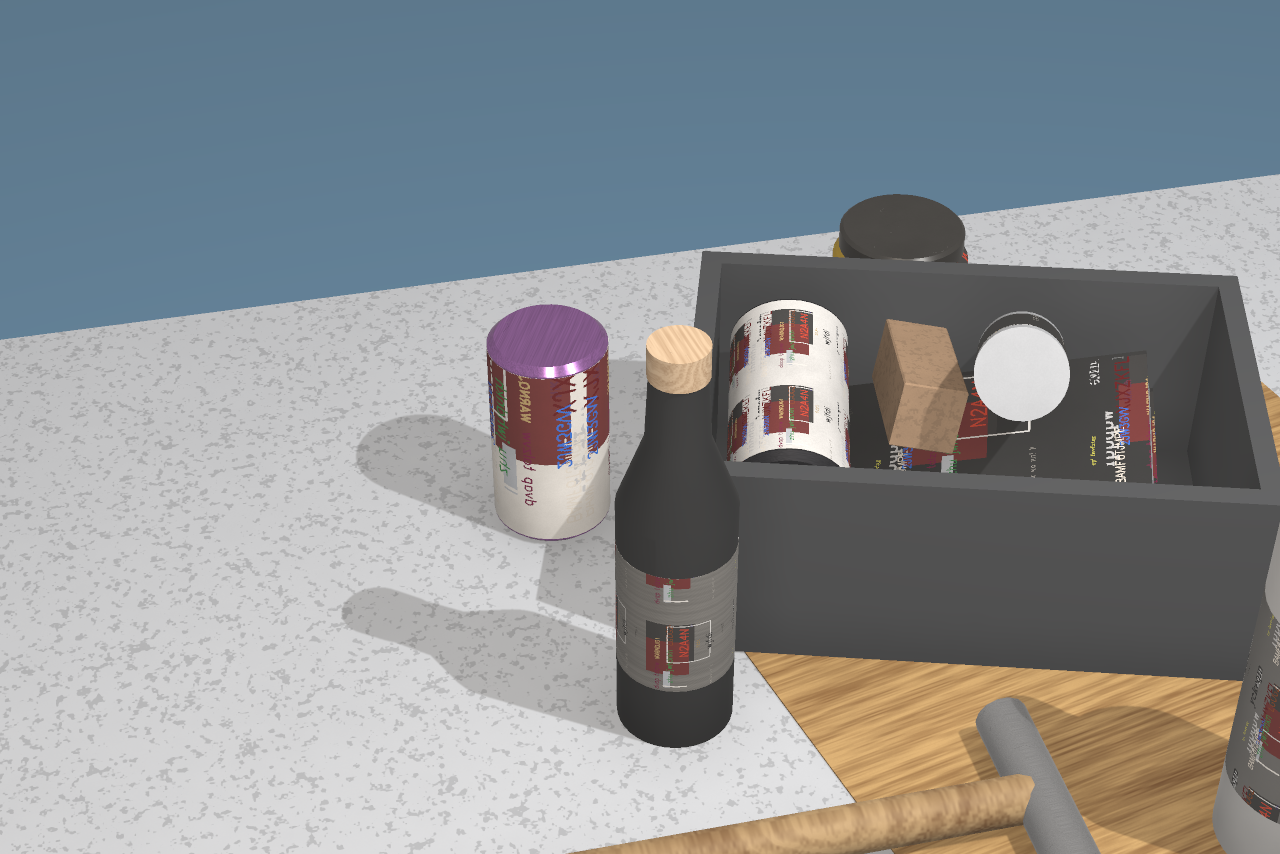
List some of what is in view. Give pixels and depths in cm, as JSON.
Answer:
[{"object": "box", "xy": [919, 386], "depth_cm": 115.5}]

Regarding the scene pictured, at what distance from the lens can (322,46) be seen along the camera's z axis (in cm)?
343.2

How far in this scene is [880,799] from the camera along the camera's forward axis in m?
1.069

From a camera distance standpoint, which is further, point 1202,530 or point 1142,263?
point 1142,263

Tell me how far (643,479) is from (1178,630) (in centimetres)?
30.6

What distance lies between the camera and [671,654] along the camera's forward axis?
1.090 m

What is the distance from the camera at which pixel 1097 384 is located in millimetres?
1224

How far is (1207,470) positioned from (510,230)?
6.136ft

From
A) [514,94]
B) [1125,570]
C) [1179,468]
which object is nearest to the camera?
[1125,570]

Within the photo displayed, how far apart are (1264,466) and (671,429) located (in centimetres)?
31.3

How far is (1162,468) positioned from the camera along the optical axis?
129.9cm

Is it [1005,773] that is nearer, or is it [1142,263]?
[1005,773]

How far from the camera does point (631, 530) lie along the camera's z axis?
1.053 meters

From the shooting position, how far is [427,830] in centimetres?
108.7

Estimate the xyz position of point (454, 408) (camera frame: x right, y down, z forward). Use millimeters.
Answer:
(-112, -11, 1351)

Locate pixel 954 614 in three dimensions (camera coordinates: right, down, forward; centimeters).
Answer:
(16.3, 9.7, 115.4)

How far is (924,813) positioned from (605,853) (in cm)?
15.4

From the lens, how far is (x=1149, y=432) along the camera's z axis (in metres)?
1.186
